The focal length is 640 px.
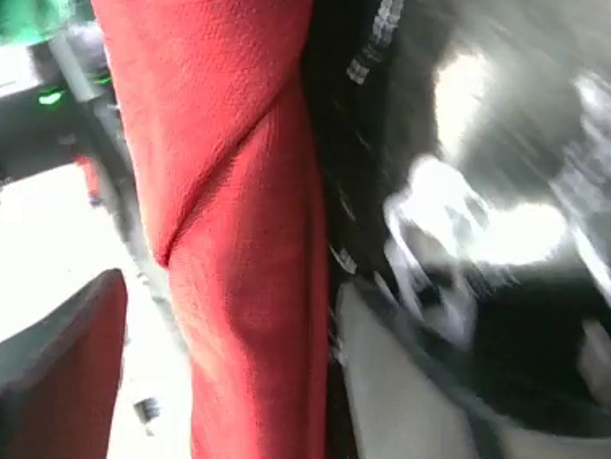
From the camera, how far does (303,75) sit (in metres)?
0.13

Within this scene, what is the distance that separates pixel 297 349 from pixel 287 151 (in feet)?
0.18

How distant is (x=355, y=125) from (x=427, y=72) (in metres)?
0.03

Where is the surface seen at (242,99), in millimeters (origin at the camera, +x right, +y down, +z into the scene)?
(-11, -23, 111)

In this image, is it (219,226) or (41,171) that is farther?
(41,171)

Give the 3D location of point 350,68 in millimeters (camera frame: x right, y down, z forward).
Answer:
(8, -30, 117)

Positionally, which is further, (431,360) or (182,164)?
(182,164)

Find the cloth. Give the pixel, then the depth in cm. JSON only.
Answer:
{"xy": [222, 115], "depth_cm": 11.3}

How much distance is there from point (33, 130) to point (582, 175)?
406 mm

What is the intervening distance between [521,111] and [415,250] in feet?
0.14

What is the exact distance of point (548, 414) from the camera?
0.236ft

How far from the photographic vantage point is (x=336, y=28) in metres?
0.12

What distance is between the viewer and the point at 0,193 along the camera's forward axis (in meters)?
0.42

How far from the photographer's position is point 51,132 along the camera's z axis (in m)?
0.42

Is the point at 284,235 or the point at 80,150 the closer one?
the point at 284,235

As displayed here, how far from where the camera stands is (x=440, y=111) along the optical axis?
0.329 ft

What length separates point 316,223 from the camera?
13.8cm

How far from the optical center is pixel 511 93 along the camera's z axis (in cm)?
8.6
